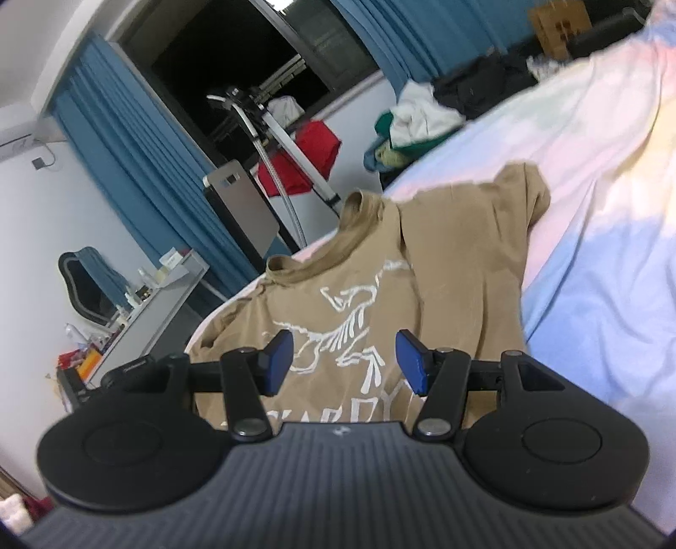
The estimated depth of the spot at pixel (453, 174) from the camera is 41.9 cm.
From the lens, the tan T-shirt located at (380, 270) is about 35.7 cm away.
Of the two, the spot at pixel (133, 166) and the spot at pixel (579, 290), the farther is the spot at pixel (133, 166).
